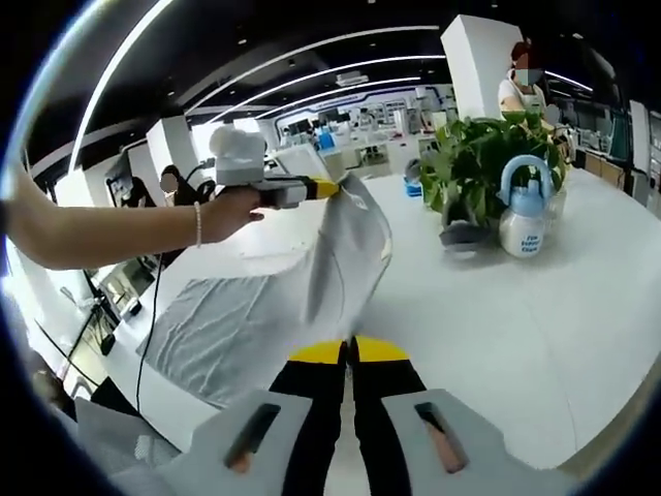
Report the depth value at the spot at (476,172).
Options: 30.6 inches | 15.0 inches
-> 15.0 inches
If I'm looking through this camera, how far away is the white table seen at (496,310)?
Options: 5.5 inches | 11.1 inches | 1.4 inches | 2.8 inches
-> 11.1 inches
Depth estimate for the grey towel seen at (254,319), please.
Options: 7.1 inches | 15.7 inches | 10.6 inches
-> 15.7 inches
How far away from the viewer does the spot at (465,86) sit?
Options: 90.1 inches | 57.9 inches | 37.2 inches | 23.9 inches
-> 90.1 inches
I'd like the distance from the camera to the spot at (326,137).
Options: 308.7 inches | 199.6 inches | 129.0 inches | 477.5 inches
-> 129.0 inches
